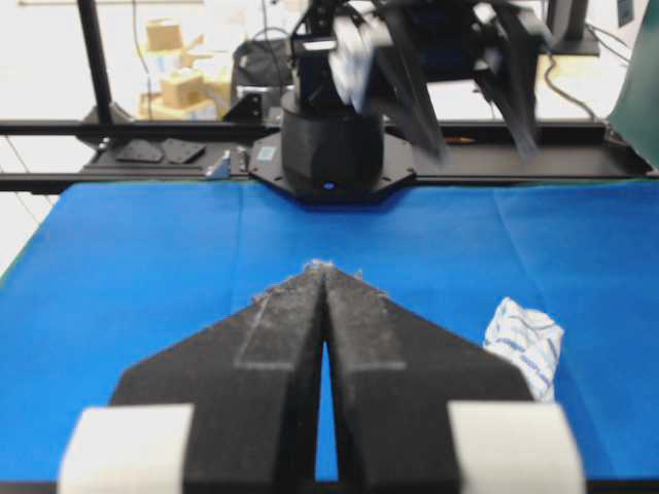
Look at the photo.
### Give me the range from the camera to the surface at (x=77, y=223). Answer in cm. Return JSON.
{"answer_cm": 70.7}

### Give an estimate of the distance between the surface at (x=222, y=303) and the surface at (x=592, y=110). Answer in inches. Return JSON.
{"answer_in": 30.8}

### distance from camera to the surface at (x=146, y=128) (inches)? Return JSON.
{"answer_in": 35.9}

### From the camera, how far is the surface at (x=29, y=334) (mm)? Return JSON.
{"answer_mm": 556}

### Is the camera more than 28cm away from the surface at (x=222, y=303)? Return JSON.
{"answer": true}

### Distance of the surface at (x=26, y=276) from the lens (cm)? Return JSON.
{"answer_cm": 62.5}

